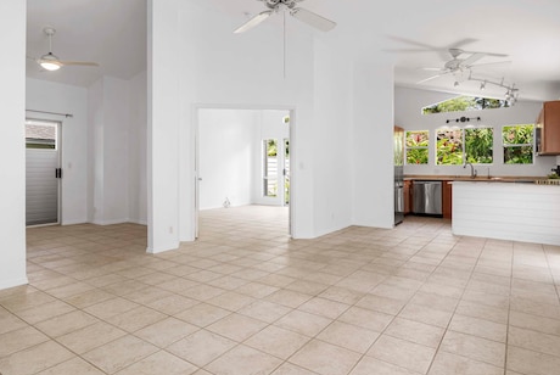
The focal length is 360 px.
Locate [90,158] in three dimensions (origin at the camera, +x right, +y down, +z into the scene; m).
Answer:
(-4.10, -0.62, 7.46)

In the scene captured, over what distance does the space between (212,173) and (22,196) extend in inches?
265

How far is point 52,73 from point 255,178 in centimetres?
627

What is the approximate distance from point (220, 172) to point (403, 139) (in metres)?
5.10

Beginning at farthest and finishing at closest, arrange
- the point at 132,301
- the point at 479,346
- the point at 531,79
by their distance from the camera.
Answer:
the point at 531,79 → the point at 132,301 → the point at 479,346

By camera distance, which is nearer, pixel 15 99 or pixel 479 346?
pixel 479 346

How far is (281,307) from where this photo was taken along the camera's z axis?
9.95ft

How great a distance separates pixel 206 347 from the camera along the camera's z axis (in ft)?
7.63

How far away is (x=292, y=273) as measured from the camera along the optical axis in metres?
4.03

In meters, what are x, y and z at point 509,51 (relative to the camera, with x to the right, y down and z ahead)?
(3.46, -2.06, 5.53)

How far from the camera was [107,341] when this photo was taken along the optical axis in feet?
7.76

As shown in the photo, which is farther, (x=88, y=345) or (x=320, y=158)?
(x=320, y=158)

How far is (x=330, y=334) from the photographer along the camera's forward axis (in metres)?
2.57

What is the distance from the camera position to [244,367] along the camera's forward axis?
2113 mm

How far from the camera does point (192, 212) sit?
566 cm

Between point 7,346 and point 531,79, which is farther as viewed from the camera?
point 531,79

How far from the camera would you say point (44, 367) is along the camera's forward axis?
6.68ft

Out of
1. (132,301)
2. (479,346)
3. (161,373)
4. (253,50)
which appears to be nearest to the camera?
(161,373)

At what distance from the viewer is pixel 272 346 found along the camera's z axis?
2.37 metres

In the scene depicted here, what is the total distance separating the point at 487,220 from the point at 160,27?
5.96 metres

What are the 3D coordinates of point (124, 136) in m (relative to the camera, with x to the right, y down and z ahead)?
(-3.34, -1.09, 7.44)

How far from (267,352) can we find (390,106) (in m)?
5.93

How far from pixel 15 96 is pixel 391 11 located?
14.5ft
